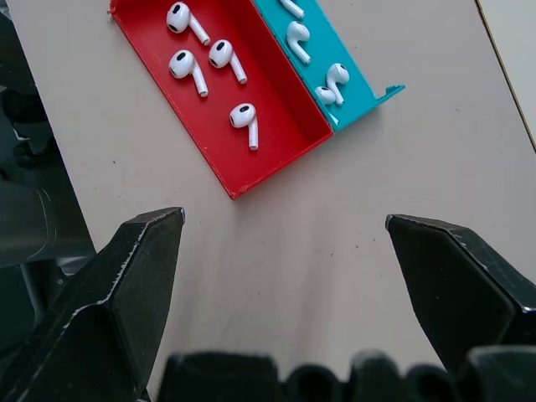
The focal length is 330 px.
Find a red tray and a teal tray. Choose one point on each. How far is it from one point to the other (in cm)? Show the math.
Red tray: pixel (293, 125), depth ≈ 22.8 cm
Teal tray: pixel (327, 49), depth ≈ 24.5 cm
Difference in the image plane ≈ 6.5 cm
Depth difference = 24.5 - 22.8 = 1.7 cm
Straight-line distance = √(difference in the image plane² + depth difference²) = √(6.5² + 1.7²) = 6.7 cm
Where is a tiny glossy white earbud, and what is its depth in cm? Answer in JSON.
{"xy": [182, 64], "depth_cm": 20.2}
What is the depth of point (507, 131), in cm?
29.3
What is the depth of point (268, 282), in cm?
20.9
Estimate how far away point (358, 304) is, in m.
0.223
